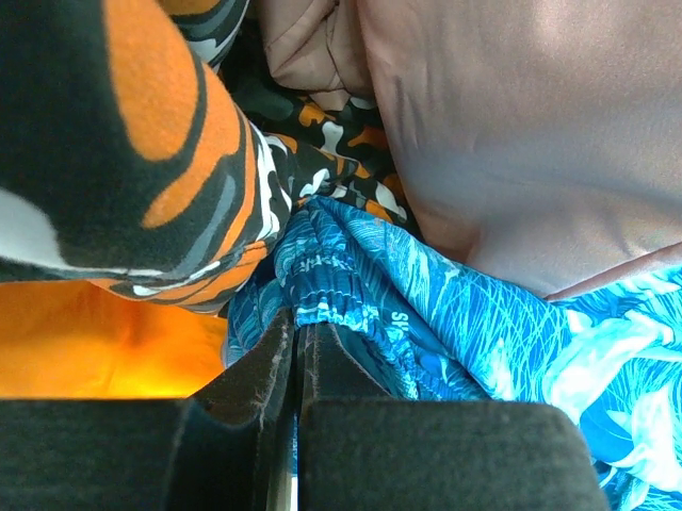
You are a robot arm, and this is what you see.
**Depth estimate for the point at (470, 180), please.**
19.5 cm

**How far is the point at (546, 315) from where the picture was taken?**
21.3 cm

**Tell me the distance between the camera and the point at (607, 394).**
22.1 cm

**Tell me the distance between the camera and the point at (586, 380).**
21.6 cm

